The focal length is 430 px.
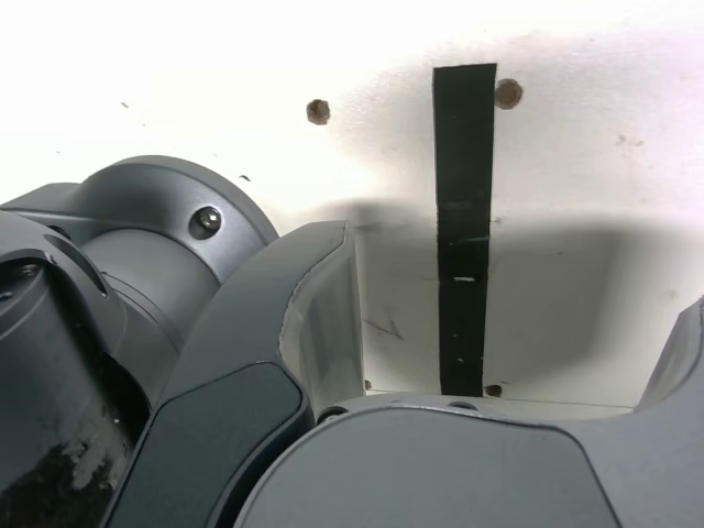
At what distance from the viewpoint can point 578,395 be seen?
0.20m

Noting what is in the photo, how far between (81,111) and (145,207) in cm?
4.9

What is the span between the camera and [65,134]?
0.581 ft

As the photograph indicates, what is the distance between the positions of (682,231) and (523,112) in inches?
2.84

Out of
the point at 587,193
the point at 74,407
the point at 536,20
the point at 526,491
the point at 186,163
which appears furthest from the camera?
the point at 186,163

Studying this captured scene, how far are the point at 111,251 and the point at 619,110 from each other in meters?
0.18

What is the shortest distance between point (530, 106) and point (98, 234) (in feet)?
0.53

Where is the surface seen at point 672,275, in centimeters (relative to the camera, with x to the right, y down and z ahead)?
(12.1, 0.4, 15.9)

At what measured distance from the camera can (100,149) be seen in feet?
0.58

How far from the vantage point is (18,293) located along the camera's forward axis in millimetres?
91

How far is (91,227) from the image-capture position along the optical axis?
0.16 metres

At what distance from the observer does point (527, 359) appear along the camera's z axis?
19.1cm

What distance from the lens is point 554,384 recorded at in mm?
196

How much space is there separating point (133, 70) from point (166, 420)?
14.2 cm

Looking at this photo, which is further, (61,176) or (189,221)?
(61,176)

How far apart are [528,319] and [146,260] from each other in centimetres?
15.2

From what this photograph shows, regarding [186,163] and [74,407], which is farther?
[186,163]

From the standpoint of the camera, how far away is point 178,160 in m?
0.17

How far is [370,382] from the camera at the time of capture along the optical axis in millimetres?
217

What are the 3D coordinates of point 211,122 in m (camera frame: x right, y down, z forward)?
(-0.052, -0.054, 0.162)

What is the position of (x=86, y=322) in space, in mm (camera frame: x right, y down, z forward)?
(-67, 15, 108)

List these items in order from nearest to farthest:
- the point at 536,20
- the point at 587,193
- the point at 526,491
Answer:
the point at 526,491, the point at 536,20, the point at 587,193
